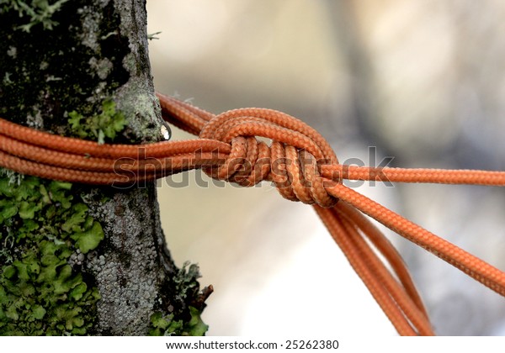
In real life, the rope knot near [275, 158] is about 4 cm long.
